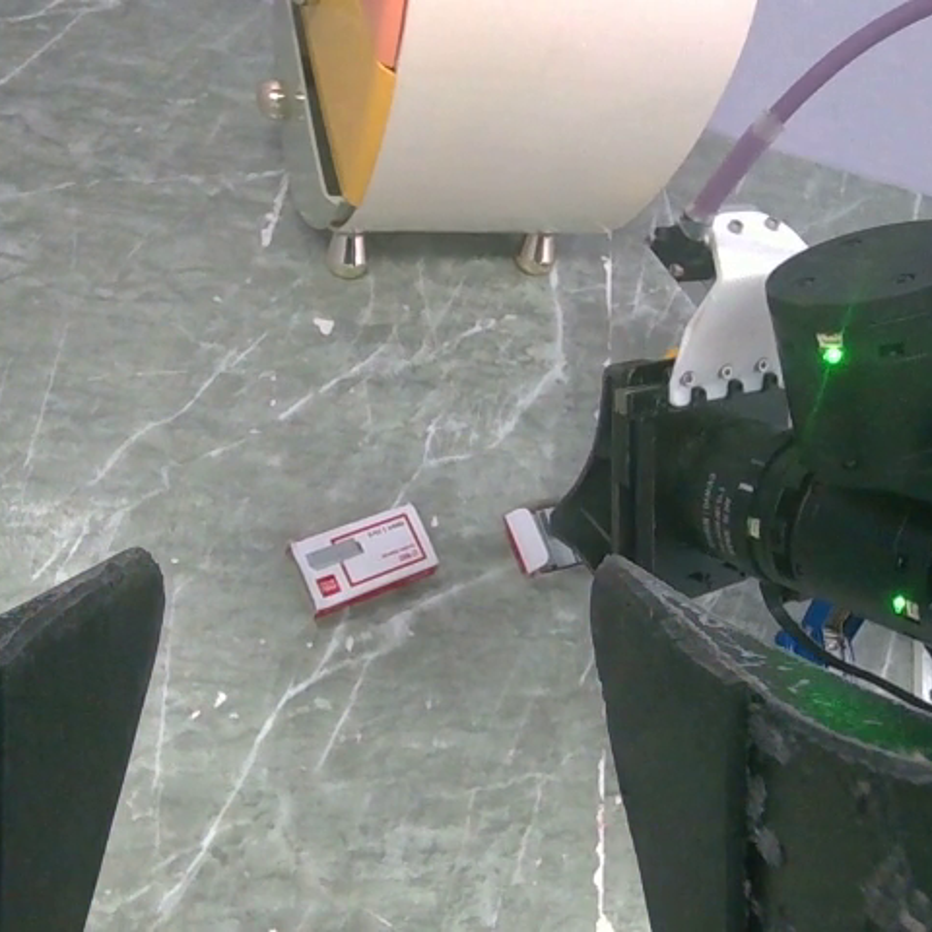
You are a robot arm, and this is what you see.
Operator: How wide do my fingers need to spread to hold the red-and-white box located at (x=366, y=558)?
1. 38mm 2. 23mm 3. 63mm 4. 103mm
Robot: 1
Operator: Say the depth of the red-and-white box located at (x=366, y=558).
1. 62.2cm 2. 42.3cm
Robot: 2
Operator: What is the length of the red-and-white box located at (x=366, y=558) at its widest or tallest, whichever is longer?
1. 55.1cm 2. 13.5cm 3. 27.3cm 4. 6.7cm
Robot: 4
